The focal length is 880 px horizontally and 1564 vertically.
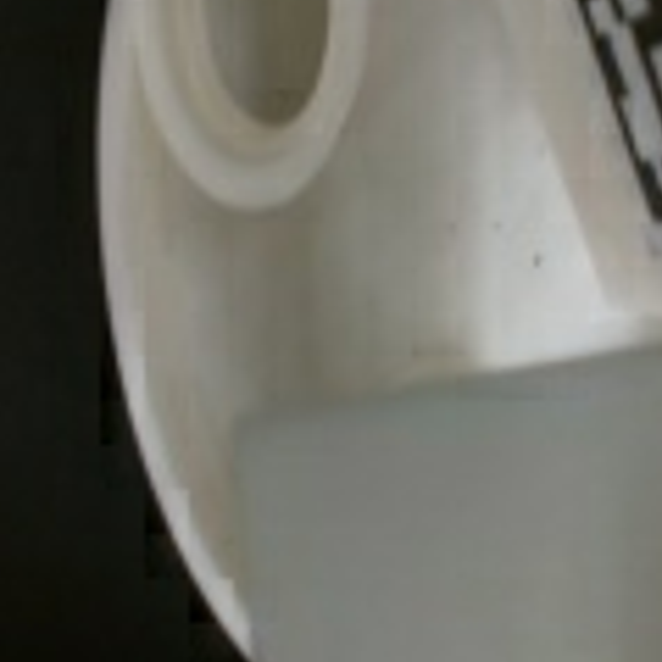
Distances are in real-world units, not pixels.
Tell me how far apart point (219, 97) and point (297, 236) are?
1.8 cm

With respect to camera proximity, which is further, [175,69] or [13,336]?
[13,336]

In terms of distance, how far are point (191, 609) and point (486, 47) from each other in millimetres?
81

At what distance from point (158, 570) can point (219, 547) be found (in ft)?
0.103

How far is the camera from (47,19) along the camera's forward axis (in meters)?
0.162

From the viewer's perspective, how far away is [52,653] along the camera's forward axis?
175mm

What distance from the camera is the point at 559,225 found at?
15.1cm

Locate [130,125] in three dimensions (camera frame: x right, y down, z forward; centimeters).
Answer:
(-3.0, -1.7, 13.9)

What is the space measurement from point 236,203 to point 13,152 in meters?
0.044

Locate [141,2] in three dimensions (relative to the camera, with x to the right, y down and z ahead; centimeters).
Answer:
(-2.7, -2.7, 13.5)

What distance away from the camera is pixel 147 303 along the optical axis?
0.142 metres

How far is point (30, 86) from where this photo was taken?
0.537 feet

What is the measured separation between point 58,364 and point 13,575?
0.084ft

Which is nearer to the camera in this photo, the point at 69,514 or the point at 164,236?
the point at 164,236

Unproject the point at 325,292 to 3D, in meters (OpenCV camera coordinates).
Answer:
(-0.001, -0.004, 0.157)

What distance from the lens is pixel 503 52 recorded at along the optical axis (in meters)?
0.150

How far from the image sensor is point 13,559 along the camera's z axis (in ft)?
0.571

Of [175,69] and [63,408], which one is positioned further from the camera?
[63,408]

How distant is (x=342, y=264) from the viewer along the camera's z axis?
156 mm

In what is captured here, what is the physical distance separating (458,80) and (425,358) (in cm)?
2.8

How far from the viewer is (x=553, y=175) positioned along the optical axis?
0.494ft
